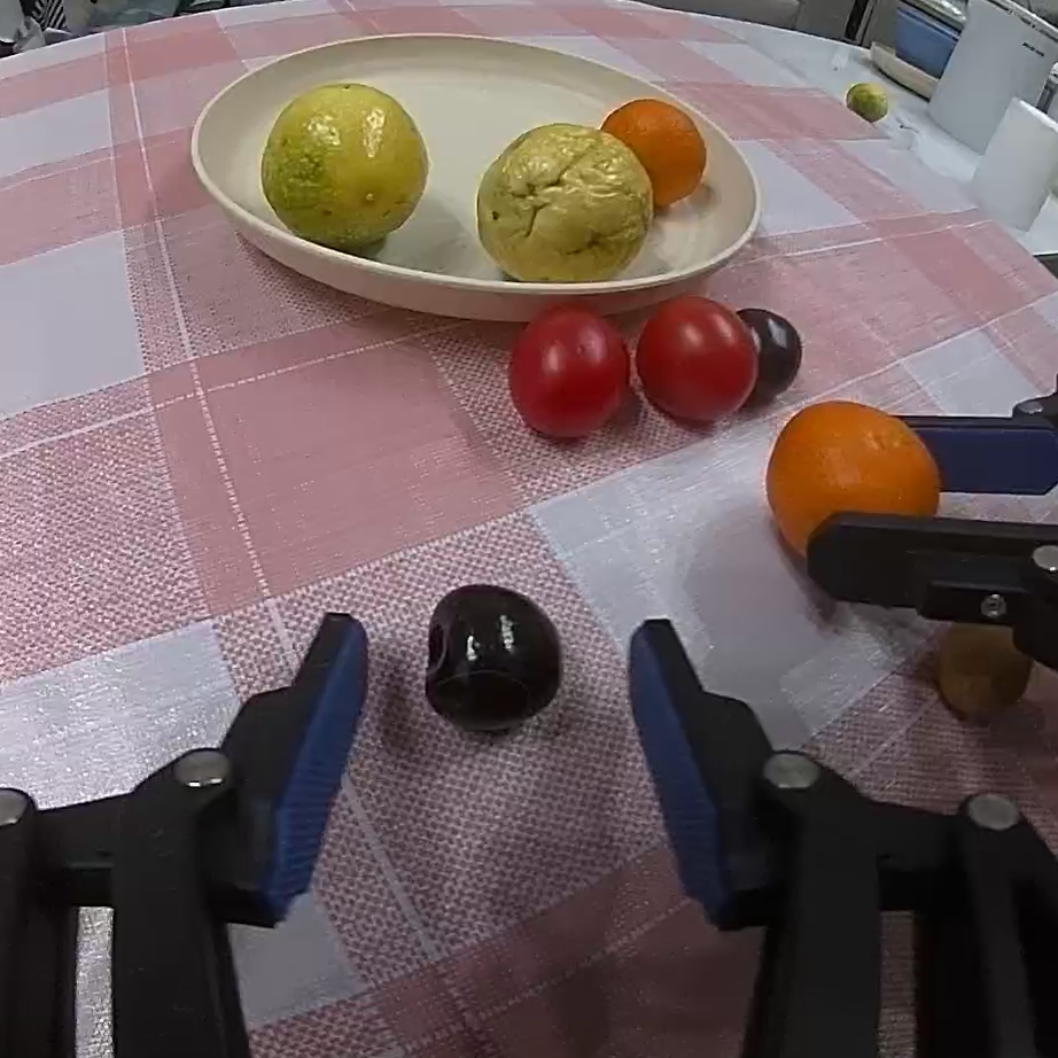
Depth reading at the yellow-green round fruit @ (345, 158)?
The yellow-green round fruit @ (345, 158) has a depth from the camera of 170 millimetres.
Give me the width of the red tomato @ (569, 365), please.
Width-wise, the red tomato @ (569, 365) comes in at 27 millimetres.
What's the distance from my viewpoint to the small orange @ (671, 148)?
The z-distance from the camera to the small orange @ (671, 148) is 220 millimetres.
